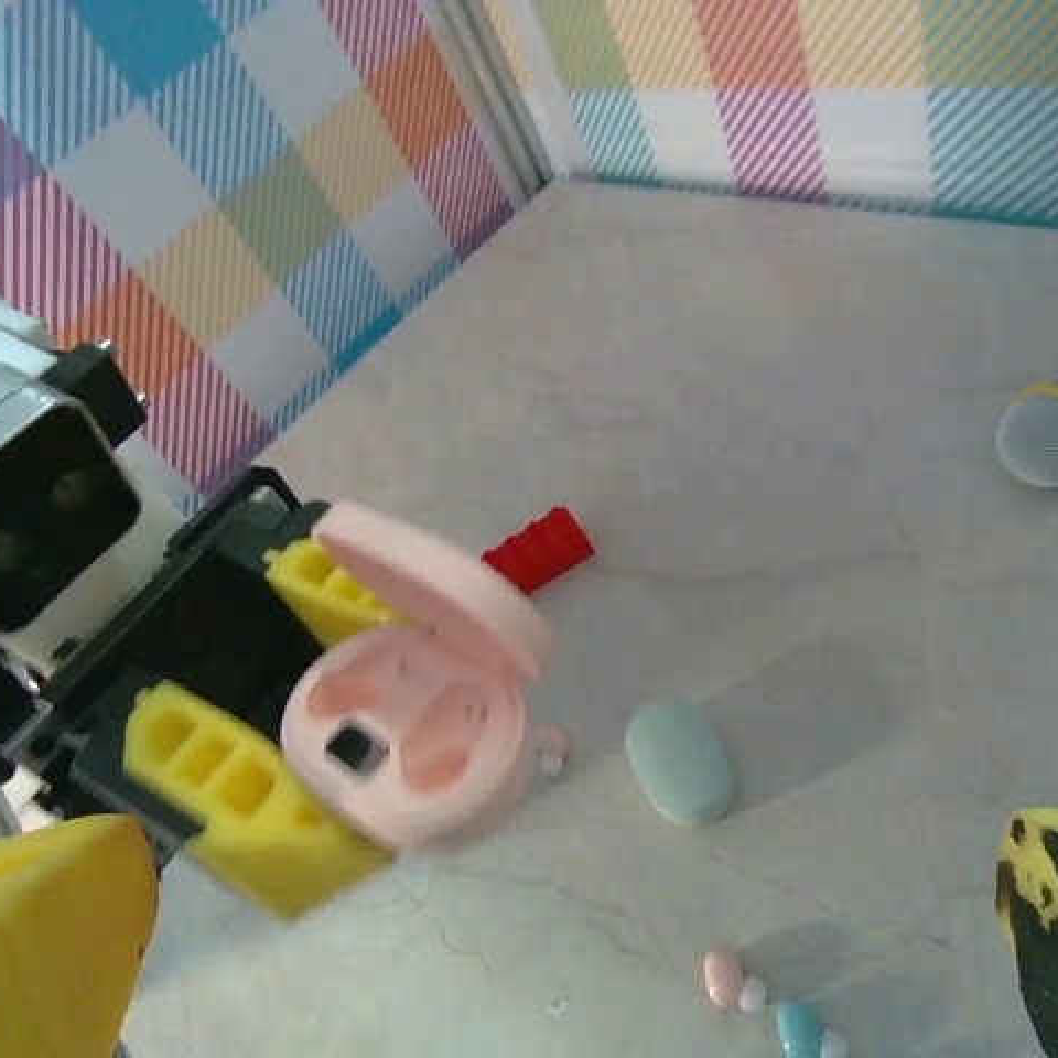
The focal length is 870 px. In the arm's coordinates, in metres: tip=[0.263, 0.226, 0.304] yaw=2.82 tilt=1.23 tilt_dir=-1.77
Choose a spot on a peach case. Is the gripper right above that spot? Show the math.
Peach case: at (404, 728)
Where the gripper would land: below the image
Offset right in the image ≈ -0.051 m
Offset up in the image ≈ 0.051 m
Image right, in the arm's axes = (cos(yaw), sin(yaw)) = (cos(2.82), sin(2.82)) = (-0.949, 0.316)
Image up, in the arm's axes = (-sin(yaw), cos(yaw)) = (-0.316, -0.949)
Move = offset right × image right + offset up × image up = -0.051 × (-0.949, 0.316) + 0.051 × (-0.316, -0.949) = (0.032, -0.065) m
Target = tip + move = (0.263, 0.226) + (0.032, -0.065) = (0.295, 0.161) m
Distance to move = √(0.032² + (-0.065)²) = 0.072 m
Lined up (within 0.02 m)? 0.072 ≥ 0.02, so no
